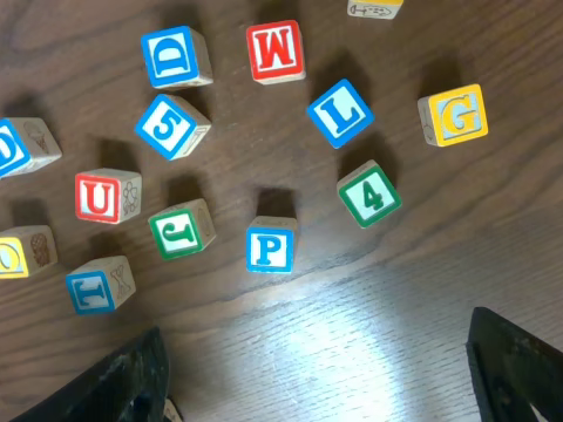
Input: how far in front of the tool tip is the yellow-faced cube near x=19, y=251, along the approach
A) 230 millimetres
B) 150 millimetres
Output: B
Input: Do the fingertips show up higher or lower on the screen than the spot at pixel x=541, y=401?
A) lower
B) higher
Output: B
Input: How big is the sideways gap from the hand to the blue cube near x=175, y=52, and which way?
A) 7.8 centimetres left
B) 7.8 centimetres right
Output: A
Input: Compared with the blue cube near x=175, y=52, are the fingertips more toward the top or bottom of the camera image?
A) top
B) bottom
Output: B
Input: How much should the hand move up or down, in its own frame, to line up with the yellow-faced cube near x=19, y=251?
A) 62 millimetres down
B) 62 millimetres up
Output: A
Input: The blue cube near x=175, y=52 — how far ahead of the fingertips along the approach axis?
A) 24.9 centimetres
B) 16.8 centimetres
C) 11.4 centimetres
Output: B
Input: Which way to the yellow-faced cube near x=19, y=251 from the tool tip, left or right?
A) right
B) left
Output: B
